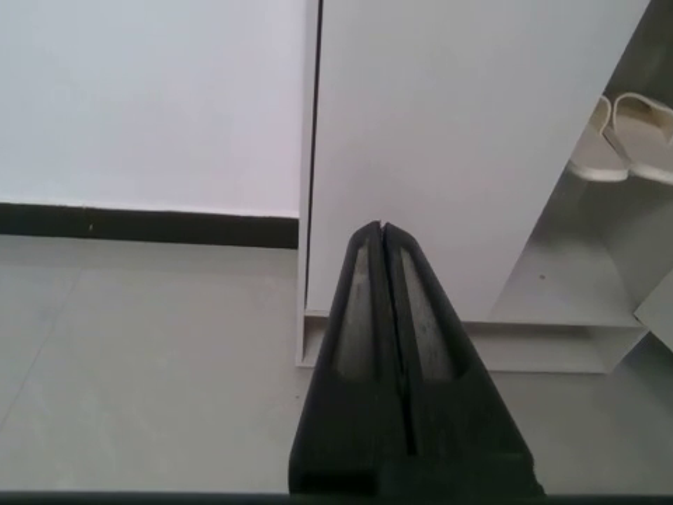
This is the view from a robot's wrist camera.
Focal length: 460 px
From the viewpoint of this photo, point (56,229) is 0.858 m away.
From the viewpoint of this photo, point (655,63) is 0.654 m away.
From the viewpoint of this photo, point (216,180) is 0.817 m away.
